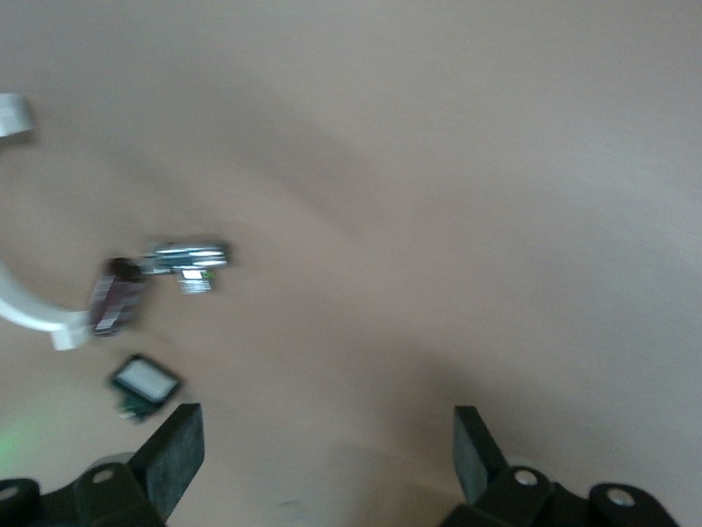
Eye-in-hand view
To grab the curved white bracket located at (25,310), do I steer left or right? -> left
